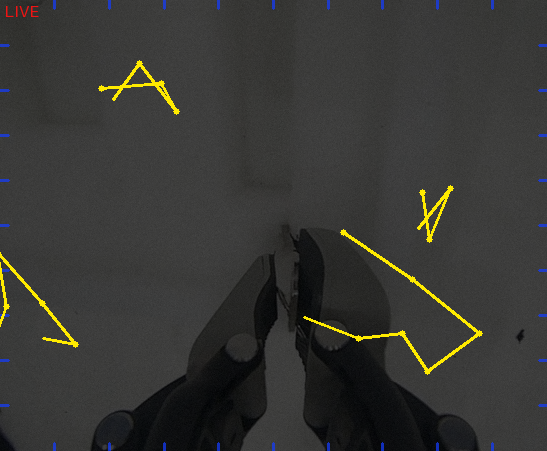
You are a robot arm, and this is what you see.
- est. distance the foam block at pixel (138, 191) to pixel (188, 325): 8.5 cm
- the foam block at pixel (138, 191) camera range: 17.9 cm
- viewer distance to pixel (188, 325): 20.6 cm
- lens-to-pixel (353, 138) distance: 15.2 cm
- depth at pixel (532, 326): 15.9 cm
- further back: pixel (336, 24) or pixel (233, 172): pixel (233, 172)
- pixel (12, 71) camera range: 17.2 cm
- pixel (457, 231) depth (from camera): 15.2 cm
